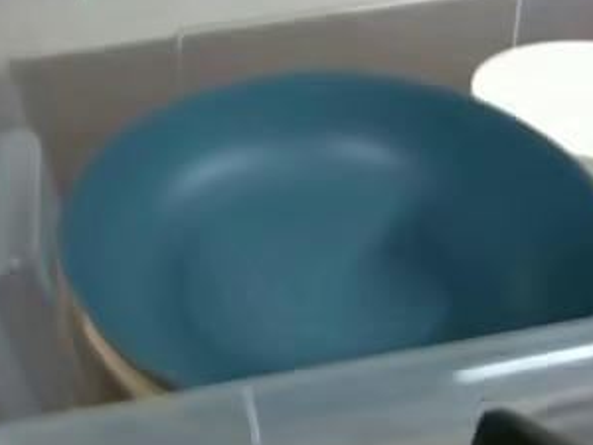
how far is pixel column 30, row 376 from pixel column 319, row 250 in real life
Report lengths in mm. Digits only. 149
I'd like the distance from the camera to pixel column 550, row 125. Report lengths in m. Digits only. 0.339
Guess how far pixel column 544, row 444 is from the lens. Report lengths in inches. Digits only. 3.4
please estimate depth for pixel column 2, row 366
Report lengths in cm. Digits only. 17.0
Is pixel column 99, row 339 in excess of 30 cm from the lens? no
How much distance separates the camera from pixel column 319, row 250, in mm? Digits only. 301
